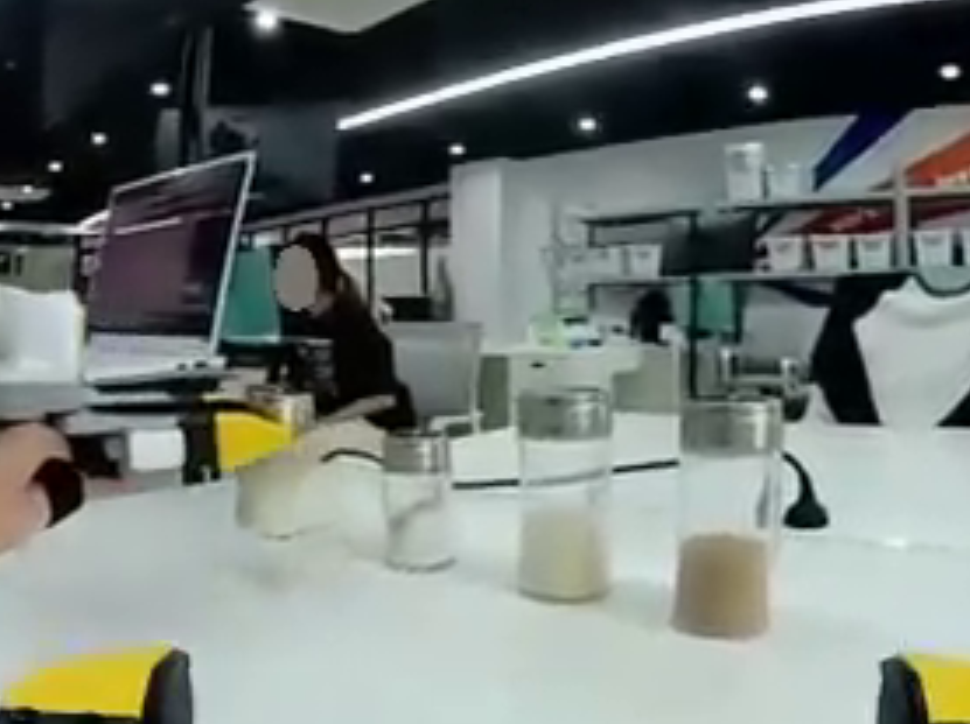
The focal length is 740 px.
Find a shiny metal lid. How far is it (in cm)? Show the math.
Pixel: (555, 417)
Edge pixels: (520, 414), (611, 414)
Size in the image = 611 − 520 = 91 px
Actual size ≈ 5.2 cm
Depth = focal length × actual size ÷ size in the image = 740 × 5.2 ÷ 91 = 42.3 cm
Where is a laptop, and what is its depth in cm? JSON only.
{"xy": [173, 225], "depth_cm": 84.6}
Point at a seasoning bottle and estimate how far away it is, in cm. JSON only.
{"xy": [733, 438], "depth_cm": 34.7}
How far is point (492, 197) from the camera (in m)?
6.071
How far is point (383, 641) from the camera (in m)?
0.352
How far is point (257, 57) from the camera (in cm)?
456.0
